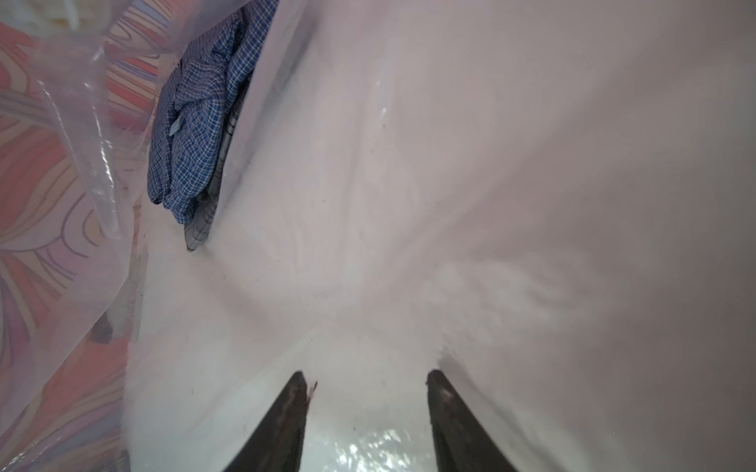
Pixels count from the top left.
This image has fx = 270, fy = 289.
Determine the displacement, expressed in the gripper frame, that brings the fingertips to the shirt at pixel (192, 122). [centimeters]
20.9 cm left, then 6.0 cm up, then 26.8 cm forward
